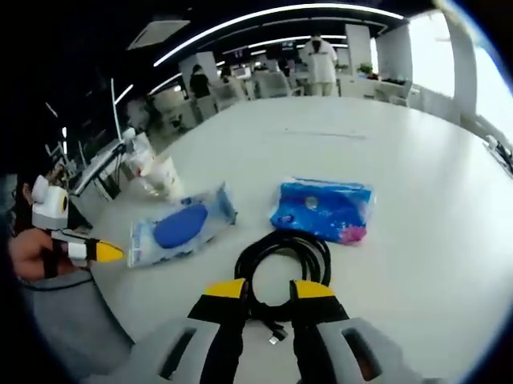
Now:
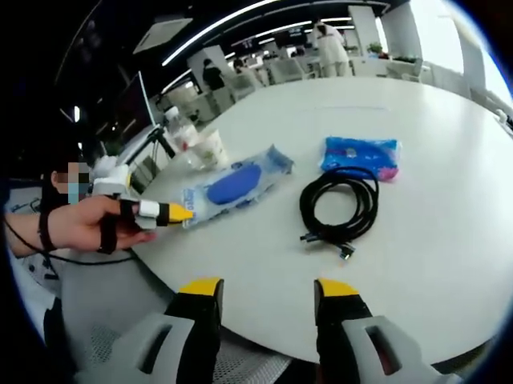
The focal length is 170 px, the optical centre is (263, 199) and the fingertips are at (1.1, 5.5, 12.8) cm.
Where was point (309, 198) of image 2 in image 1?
[248, 263]
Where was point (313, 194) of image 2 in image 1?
[253, 258]
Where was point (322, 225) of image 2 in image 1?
[257, 302]
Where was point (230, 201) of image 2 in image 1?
[172, 246]
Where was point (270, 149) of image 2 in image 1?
[220, 187]
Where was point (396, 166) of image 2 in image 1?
[364, 225]
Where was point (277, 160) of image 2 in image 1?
[223, 205]
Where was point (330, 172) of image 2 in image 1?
[278, 231]
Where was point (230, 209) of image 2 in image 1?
[170, 258]
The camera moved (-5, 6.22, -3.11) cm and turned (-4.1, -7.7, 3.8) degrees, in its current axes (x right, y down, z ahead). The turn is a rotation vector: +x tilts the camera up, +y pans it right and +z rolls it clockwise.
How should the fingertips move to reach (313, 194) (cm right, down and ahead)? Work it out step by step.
Match in image 1: (253, 258)
Lens distortion: small
Corrected for the turn = (253, 258) rotated by (4.1, 7.7, -3.8) degrees = (279, 245)
Shift in y = 245 - 194 = 51 px
Pixels from centre = 245 - 199 = 46 px
Depth = (focal length * move down - pixels from centre * move ahead) / shift = (170 * 6.22 - 46 * (-3.11)) / 51 = (1057.4 - (-143.06)) / 51 = 1200.46 / 51 = 23.5 cm
Right of the camera = (x - centre x) * depth / focal length = (313 - 263) * 23.5 / 170 = 6.9 cm
Down from the camera = (y - centre y) * depth / focal length = (194 - 199) * 23.5 / 170 = -0.7 cm
From the fingertips = (right, down, depth) - fingertips = (6.9, -0.7, 23.5) - (1.1, 5.5, 12.8) = (5.8, -6.2, 10.7) cm
Would the fingertips close on that exact spot? no
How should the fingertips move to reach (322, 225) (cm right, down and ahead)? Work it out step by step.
Match in image 1: (257, 302)
Lens distortion: too large to triangulate
Depth ≈ 18.6 cm
Right of the camera ≈ 6.8 cm
Down from the camera ≈ 3.0 cm
From the fingertips = (right, down, depth) - fingertips = (6.8, 3.0, 18.6) - (1.1, 5.5, 12.8) = (5.7, -2.5, 5.8) cm
Would the fingertips close on that exact spot? no
